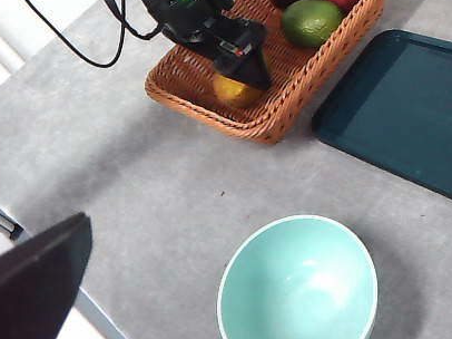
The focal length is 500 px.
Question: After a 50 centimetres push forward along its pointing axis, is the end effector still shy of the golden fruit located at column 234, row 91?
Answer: no

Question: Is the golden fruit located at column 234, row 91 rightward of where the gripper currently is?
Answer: no

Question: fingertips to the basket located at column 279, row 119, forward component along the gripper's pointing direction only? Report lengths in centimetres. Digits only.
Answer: 34.9

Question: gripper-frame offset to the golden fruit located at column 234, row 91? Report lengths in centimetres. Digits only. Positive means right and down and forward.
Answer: -4.5, 10.6, 39.8

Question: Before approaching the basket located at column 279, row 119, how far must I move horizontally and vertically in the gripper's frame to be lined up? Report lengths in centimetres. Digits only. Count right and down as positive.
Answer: 0.4, 11.8

